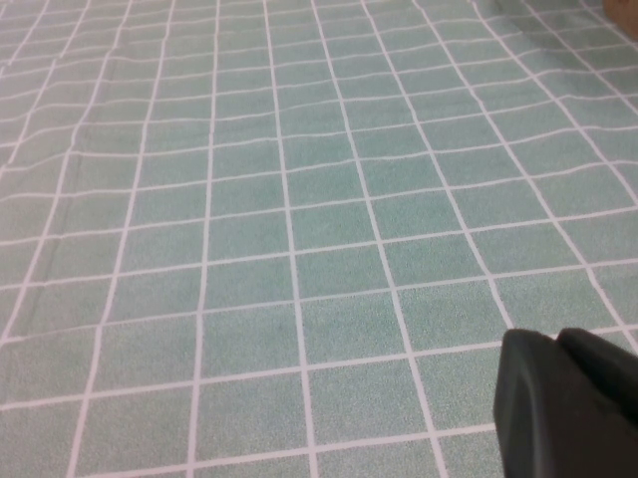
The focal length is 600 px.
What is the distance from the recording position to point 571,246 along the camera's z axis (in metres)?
0.296

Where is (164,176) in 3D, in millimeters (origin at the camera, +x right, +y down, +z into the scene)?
(-91, -42, 364)

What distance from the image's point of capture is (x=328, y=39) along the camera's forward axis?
1.615 feet

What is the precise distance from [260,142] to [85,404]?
19.9cm

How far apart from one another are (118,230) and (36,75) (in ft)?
0.758

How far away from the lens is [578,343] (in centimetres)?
10.4

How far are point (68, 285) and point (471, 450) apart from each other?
203 mm

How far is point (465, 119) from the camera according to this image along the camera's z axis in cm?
39.0

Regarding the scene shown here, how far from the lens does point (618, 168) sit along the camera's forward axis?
13.37 inches

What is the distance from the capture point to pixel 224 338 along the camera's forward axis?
0.268 metres

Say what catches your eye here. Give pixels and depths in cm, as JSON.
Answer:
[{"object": "green cloth", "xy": [300, 229], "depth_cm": 32.0}]

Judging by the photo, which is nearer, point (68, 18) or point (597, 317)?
point (597, 317)

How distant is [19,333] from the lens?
278 millimetres

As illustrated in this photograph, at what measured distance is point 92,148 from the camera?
1.290ft

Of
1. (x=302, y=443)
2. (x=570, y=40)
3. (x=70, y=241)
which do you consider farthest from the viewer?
(x=570, y=40)

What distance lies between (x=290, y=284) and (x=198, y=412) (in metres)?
0.077

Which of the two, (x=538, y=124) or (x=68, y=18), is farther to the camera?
(x=68, y=18)

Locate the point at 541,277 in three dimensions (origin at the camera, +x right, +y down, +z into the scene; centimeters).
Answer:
(10.6, 1.4, 28.2)
